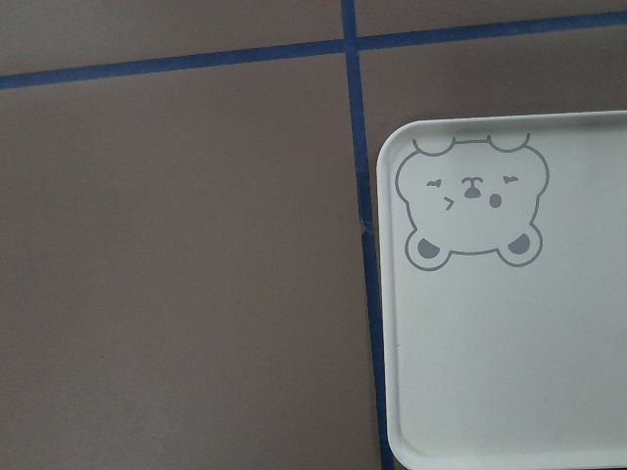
From the lens, pixel (x=488, y=443) is about 0.353 m away.
The range from the camera to pixel (x=533, y=162) is 0.339 m.
The camera's distance to pixel (x=573, y=450) comes out to 0.352 m.
